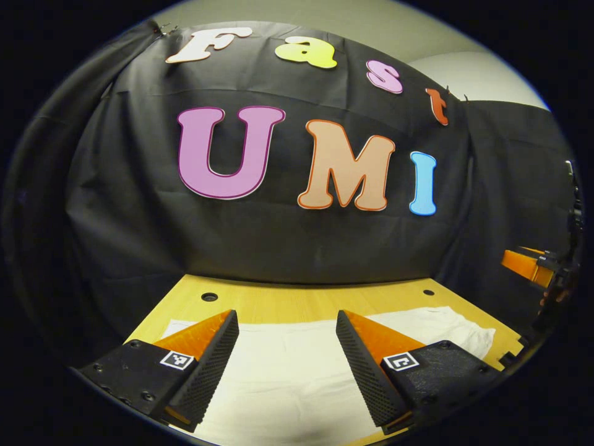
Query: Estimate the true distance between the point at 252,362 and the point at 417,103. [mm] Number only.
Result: 1064
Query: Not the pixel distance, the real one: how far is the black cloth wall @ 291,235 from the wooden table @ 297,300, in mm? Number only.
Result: 232
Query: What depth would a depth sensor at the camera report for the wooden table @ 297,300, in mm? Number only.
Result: 569
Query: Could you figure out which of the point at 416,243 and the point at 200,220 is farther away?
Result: point at 416,243
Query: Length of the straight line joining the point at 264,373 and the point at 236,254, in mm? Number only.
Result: 424
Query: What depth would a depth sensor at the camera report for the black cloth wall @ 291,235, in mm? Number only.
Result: 607
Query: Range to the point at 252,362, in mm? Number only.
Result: 291
